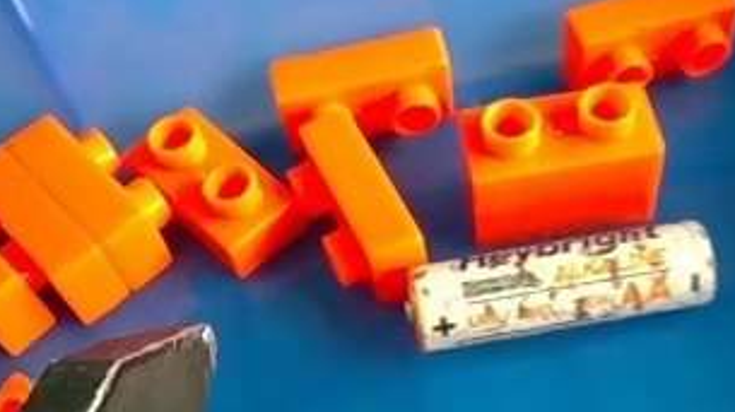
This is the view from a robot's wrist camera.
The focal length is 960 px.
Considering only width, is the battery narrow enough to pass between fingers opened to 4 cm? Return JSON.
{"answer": true}

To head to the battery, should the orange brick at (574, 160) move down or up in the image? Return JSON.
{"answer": "down"}

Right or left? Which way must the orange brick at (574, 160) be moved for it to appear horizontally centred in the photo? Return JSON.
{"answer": "left"}

